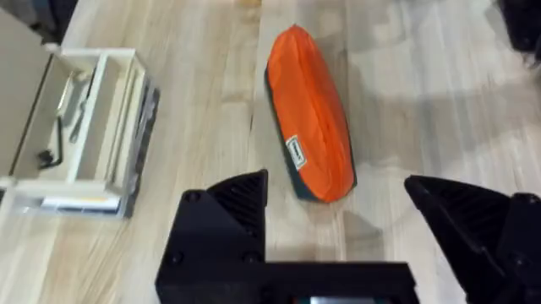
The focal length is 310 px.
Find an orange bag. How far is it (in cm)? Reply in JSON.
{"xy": [307, 105], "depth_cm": 32.7}
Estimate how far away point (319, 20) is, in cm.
48.4
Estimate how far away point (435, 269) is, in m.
0.352
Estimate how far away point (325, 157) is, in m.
0.307
